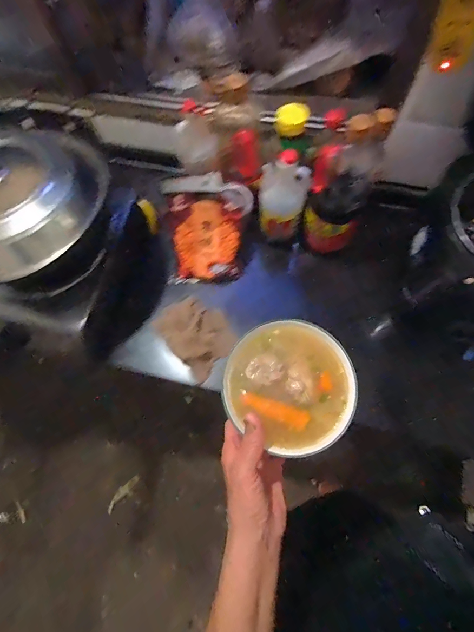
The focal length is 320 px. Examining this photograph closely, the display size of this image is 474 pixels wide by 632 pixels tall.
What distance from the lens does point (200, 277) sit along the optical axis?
0.716m

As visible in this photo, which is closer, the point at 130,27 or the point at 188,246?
the point at 188,246

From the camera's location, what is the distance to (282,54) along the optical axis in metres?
0.726

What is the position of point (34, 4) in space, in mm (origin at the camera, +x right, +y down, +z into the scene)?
(-440, -677, 704)

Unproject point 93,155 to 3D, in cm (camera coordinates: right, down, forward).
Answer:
(-27.6, -30.8, 62.3)

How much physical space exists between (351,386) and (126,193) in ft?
1.916

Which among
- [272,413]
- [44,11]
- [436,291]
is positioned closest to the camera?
[272,413]

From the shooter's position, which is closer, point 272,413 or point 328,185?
point 272,413

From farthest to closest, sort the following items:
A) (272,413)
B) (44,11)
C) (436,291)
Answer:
(44,11), (436,291), (272,413)

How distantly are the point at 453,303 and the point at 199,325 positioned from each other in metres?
0.474

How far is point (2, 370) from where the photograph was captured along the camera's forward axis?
54.6cm

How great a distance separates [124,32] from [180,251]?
1.855ft

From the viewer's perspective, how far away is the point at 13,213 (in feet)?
1.802

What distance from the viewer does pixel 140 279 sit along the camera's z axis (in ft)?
2.322

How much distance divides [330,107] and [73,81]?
61.7 centimetres

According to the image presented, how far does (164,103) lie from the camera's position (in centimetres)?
79.2

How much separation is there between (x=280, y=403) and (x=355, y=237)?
45.6 centimetres

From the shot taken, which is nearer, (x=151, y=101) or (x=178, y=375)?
(x=178, y=375)

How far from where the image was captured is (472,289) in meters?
0.550

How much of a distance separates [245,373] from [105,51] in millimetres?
870

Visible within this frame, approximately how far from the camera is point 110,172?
64.8 cm

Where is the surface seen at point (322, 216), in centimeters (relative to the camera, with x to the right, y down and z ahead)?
(17.9, -20.7, 67.7)

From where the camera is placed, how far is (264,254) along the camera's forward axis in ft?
2.482
